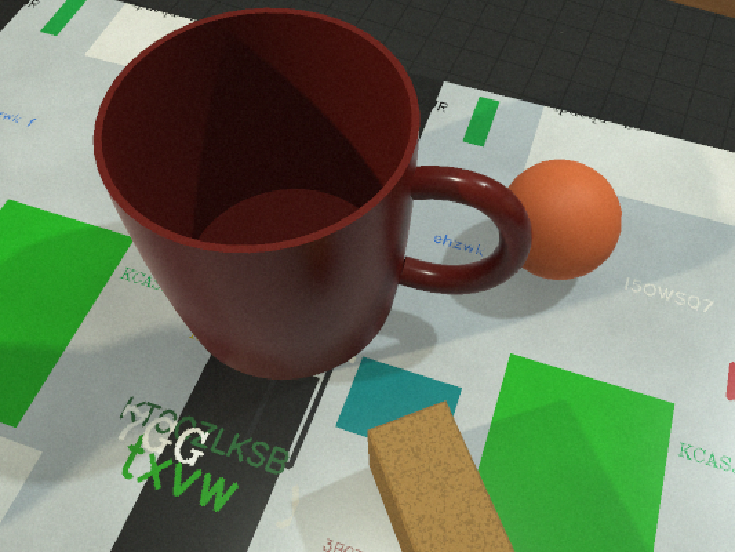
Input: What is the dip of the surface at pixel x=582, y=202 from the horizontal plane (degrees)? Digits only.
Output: 21
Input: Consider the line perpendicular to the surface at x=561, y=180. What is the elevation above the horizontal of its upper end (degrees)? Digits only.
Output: 82
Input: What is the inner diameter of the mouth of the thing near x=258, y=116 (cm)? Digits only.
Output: 8.5
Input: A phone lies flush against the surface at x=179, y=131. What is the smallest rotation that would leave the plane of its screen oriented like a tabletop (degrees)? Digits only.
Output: 87
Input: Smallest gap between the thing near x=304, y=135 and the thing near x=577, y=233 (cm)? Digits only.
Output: 1.4
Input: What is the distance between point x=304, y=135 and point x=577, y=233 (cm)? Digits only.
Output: 10.2
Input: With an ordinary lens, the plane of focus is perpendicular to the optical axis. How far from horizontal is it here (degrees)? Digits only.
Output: 31
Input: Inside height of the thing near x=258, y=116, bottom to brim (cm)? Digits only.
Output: 8.3
